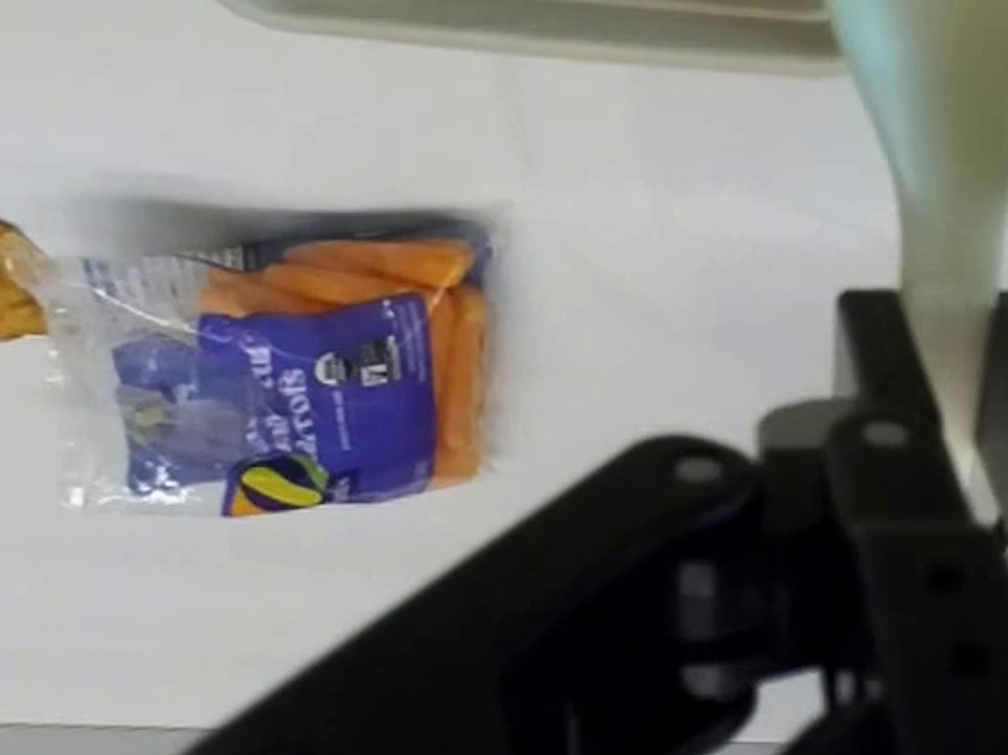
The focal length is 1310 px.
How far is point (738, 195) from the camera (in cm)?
32.5
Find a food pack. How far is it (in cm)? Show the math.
Pixel: (269, 362)
Edge pixels: (67, 390), (487, 344)
Apparent span = sqrt((487 - 67)^2 + (390 - 344)^2) = 423 px
Actual span ≈ 10.7 cm
Distance = focal length * actual span / apparent span = 1310 * 10.7 / 423 = 33.1 cm
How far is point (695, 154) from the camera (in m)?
0.316
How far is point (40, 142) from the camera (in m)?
0.312
